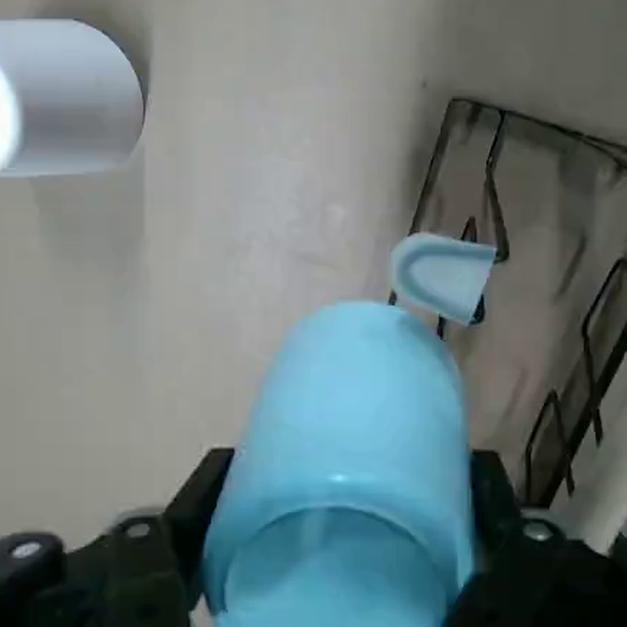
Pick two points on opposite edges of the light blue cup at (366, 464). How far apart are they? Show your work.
True span ≈ 5.4 cm
Edge pixels: (233, 464), (467, 464)
Span in pixels = 467 - 233 = 234 px
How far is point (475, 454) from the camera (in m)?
0.141
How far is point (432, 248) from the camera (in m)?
0.139
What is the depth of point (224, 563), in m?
0.110
